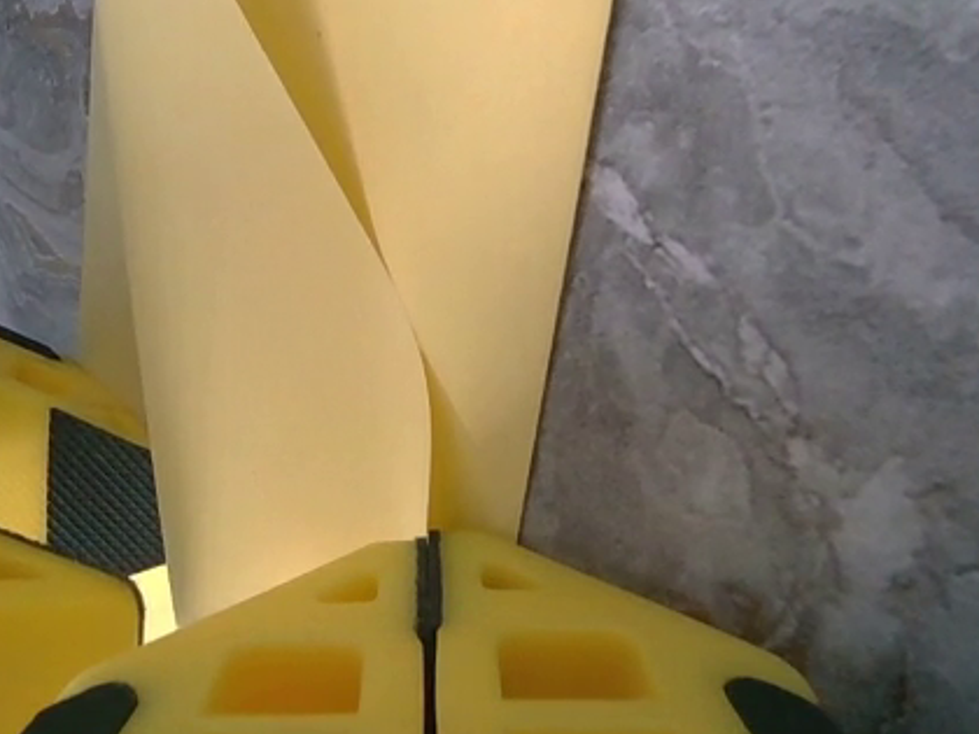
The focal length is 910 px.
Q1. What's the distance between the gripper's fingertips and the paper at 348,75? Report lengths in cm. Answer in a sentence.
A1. The distance from the fingertips to the paper at 348,75 is 5.3 cm.

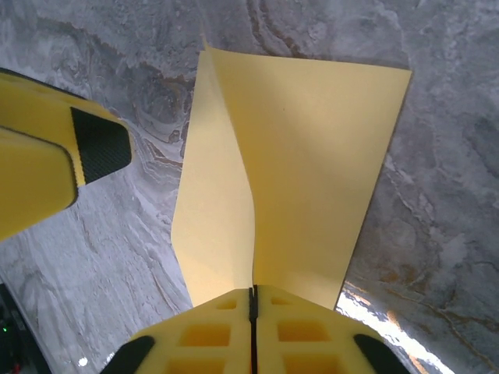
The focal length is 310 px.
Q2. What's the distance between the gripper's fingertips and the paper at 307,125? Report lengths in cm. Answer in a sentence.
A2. The distance from the fingertips to the paper at 307,125 is 6.3 cm.

